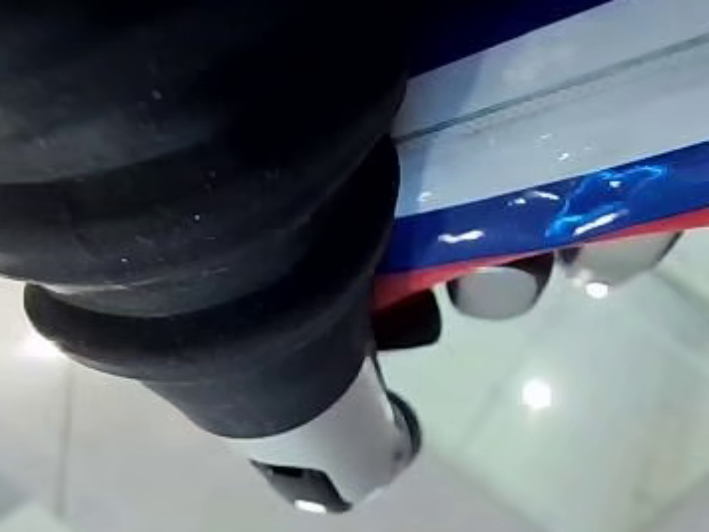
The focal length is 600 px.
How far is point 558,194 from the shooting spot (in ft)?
0.258

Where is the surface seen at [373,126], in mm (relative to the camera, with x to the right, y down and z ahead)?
(2, -15, 69)

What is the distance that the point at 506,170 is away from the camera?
0.080 m

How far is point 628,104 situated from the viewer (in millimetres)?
69

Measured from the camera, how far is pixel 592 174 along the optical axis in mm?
75

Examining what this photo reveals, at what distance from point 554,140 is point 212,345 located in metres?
0.049

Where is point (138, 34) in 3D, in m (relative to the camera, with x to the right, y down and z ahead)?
(-0.017, -0.019, 0.054)

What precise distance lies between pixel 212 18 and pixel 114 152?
0.014m

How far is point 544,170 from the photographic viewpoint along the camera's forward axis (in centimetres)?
7.8

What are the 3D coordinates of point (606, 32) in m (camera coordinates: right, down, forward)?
(0.028, -0.026, 0.065)

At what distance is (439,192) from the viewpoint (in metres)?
0.085

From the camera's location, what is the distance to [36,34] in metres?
0.051

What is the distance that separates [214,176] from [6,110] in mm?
16

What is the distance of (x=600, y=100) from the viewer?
0.229 ft

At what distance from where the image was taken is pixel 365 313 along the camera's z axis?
0.275ft
